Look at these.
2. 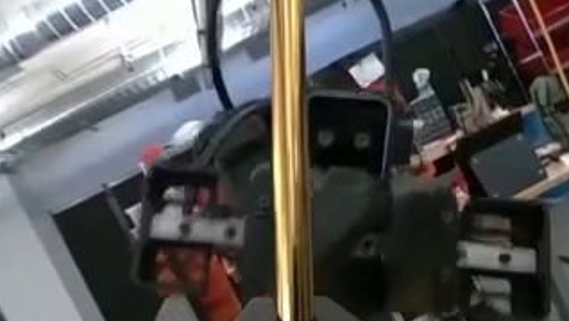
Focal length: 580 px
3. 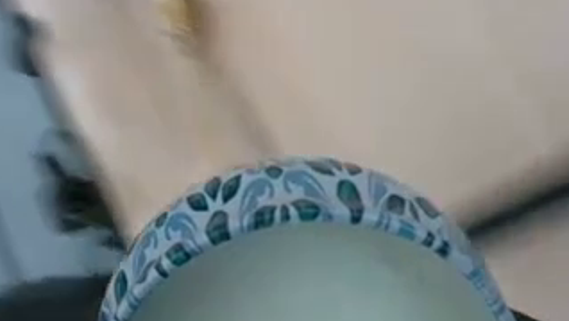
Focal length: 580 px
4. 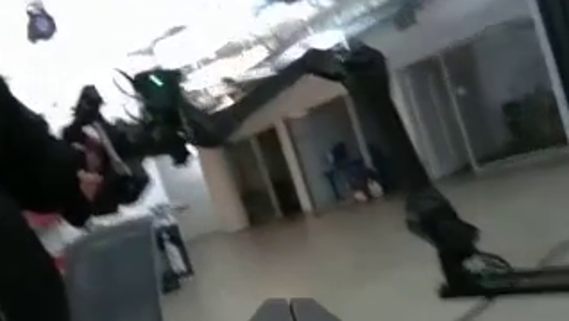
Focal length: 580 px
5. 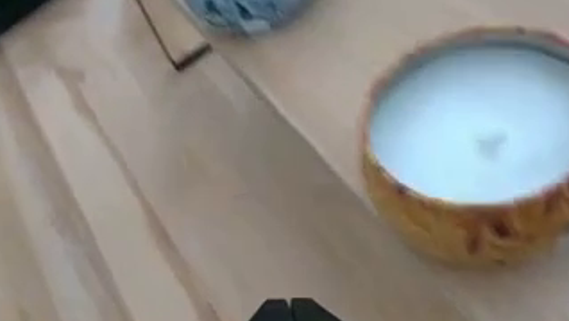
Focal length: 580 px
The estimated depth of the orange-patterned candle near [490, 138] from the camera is 0.15 m.
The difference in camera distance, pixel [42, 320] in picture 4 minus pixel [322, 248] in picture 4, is -4.58 m.
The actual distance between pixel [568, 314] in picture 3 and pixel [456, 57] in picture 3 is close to 0.15 m.
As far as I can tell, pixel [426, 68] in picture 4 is 5.71 m from the camera.
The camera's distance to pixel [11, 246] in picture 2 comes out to 4.61 m.
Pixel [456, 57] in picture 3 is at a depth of 0.35 m.
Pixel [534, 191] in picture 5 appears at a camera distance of 0.13 m.
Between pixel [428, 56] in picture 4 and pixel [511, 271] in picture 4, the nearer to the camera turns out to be pixel [511, 271] in picture 4.
